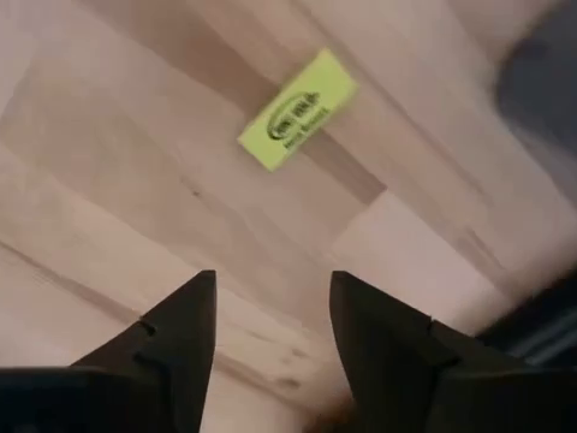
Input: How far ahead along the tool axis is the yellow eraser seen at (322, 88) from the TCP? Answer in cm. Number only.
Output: 7.4
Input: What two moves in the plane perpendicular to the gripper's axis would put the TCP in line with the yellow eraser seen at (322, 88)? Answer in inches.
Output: 0.9 to the right, 2.0 up
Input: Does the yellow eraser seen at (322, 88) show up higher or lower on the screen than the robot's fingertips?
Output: higher
